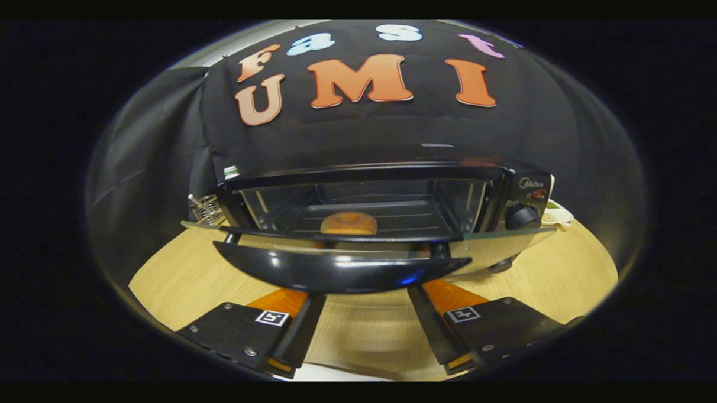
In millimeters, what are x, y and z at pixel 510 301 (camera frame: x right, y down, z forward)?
(80, 60, 64)

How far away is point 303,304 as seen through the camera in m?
0.09

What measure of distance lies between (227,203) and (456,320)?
0.800 ft

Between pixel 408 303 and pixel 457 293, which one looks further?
pixel 408 303

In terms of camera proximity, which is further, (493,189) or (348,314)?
(348,314)

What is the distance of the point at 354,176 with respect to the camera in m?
0.17

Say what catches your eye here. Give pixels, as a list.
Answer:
- open black toaster oven [523, 192]

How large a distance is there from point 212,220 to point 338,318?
1.878ft

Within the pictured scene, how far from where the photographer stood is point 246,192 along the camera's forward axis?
0.651ft

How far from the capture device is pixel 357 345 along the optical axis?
149 mm

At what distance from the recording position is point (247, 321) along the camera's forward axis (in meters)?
0.06

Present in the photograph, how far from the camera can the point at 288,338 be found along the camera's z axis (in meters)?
0.06

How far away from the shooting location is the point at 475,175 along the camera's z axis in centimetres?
14.3

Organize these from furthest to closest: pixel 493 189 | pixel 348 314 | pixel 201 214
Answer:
1. pixel 201 214
2. pixel 348 314
3. pixel 493 189

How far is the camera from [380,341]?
15.1 cm

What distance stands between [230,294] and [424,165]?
34.2 centimetres

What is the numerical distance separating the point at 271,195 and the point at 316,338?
0.716 feet

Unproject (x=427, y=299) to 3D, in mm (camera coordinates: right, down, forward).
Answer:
(39, 64, 92)
